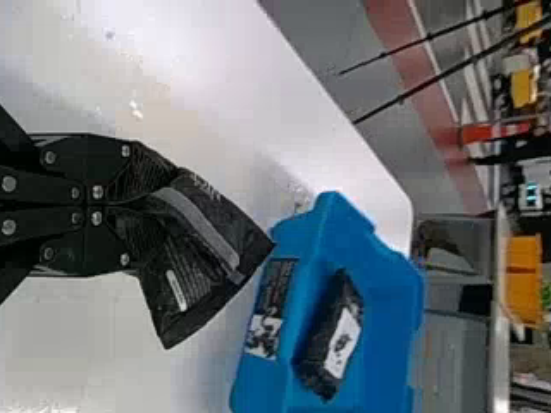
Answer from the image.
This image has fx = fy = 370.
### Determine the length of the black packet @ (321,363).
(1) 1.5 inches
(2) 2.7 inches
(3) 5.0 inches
3

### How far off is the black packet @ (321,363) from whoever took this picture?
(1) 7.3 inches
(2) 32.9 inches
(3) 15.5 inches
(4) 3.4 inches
3

